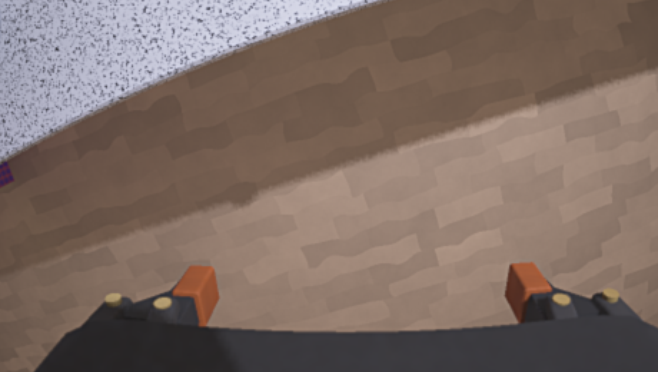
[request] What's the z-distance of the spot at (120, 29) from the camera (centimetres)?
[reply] 20.8 centimetres.
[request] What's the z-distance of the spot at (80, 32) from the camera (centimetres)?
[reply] 20.9 centimetres.
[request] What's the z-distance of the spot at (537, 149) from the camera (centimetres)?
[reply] 82.7 centimetres.
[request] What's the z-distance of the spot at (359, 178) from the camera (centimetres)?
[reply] 86.6 centimetres.
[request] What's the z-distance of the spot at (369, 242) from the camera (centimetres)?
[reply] 90.8 centimetres.
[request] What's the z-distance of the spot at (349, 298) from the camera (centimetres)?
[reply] 95.2 centimetres.
